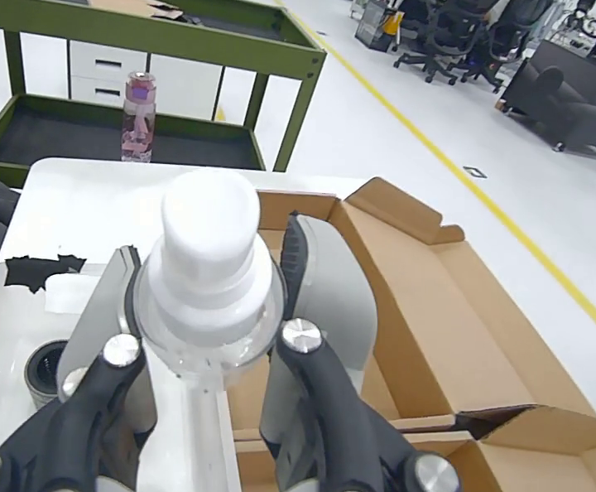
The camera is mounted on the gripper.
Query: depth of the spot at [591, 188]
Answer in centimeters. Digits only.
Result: 308.4
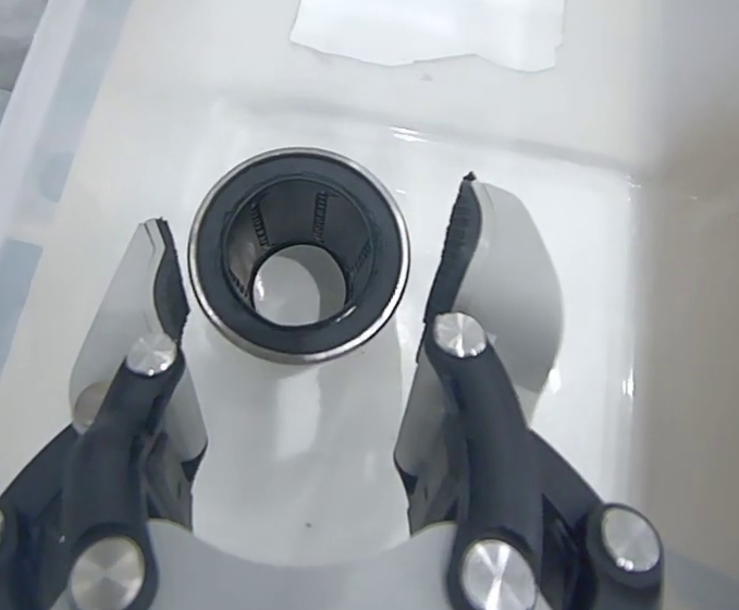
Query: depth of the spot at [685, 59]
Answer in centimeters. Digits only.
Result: 14.2
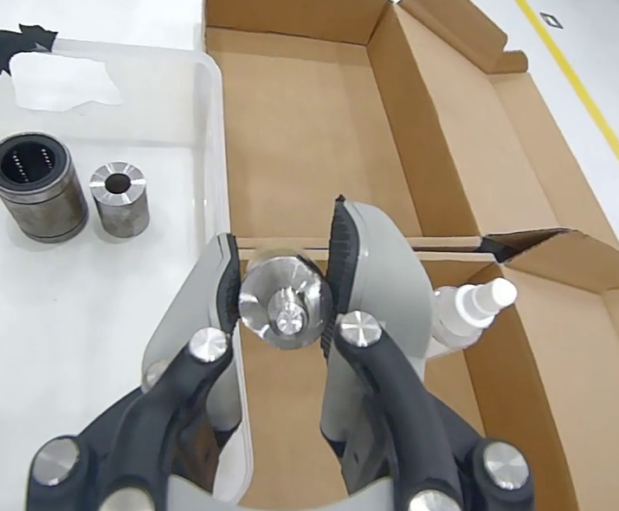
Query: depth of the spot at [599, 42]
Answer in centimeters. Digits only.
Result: 222.3
